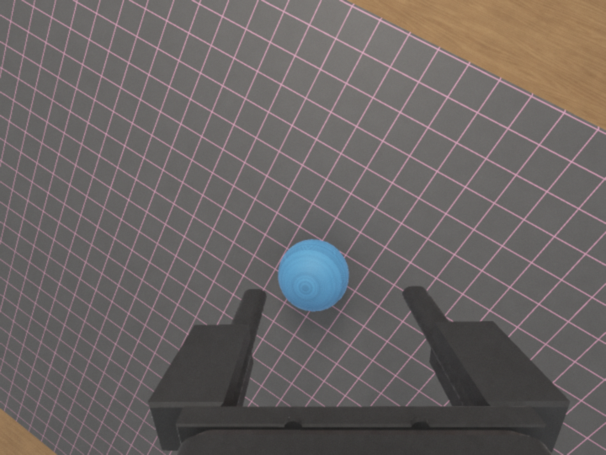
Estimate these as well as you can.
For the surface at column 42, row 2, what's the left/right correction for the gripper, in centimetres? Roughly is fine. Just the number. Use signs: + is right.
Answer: -27
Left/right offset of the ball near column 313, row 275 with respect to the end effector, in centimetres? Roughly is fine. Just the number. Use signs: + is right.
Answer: -1
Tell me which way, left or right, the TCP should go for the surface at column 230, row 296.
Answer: left
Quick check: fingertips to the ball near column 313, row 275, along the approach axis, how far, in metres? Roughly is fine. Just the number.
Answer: 0.04
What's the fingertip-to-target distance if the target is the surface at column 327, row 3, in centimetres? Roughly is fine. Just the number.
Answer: 21
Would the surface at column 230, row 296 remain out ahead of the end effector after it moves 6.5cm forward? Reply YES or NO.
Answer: YES
